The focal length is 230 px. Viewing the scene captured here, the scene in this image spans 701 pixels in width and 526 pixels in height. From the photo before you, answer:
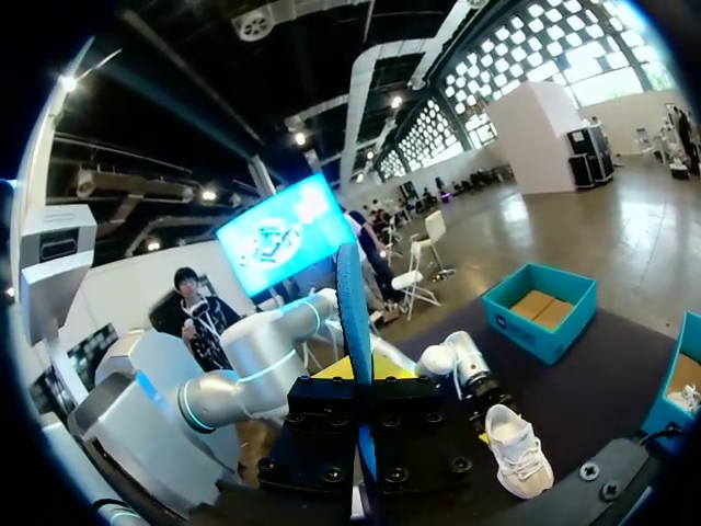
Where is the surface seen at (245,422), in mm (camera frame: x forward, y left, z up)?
(1994, 1408, -1794)

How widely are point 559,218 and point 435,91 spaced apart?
5.576 metres

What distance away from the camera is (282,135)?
4.904 m

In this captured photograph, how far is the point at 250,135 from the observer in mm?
4213

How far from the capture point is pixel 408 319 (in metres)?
2.731

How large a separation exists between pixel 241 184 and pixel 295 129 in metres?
2.016

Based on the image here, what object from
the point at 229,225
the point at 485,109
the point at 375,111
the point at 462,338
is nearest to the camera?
the point at 462,338

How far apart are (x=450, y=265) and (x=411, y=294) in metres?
1.170

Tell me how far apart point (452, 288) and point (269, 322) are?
2814 millimetres

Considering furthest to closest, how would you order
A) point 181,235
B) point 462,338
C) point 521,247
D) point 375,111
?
1. point 375,111
2. point 181,235
3. point 521,247
4. point 462,338

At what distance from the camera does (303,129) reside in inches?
202.22

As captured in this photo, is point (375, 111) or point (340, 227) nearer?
point (340, 227)

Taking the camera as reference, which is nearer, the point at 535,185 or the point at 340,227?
the point at 340,227

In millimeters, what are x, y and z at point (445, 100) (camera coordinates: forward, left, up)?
(5516, -2493, 5323)

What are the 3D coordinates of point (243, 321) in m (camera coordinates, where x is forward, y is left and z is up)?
(0.347, 0.208, -0.089)

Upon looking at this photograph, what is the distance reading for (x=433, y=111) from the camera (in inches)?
235.03

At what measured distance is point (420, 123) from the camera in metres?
6.431

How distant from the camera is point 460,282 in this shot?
2.908 metres

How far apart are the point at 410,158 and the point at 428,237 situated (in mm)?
4935

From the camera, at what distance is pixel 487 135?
5322 mm

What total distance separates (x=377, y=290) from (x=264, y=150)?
4838 millimetres

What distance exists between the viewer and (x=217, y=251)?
12.787 ft

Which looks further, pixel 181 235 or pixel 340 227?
pixel 181 235
